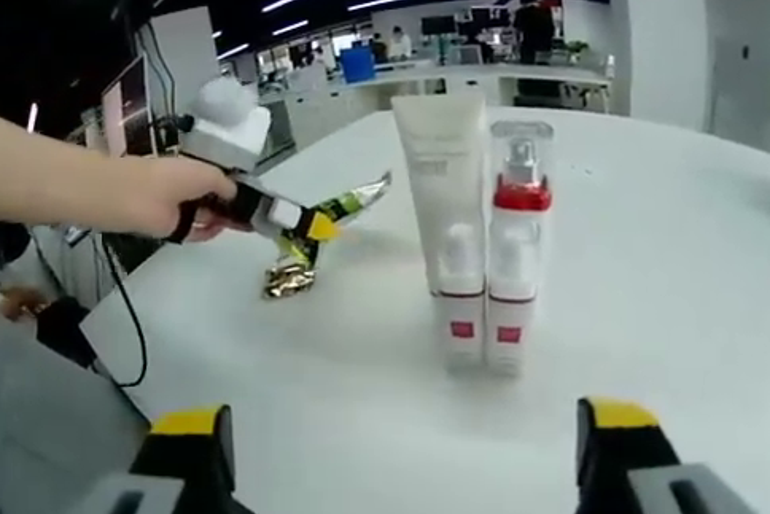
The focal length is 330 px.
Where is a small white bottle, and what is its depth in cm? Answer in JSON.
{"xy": [462, 255], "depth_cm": 18.5}
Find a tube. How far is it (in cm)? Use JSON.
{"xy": [441, 128], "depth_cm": 19.3}
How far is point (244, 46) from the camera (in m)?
4.114
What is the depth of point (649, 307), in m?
0.250
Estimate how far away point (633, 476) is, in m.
0.053
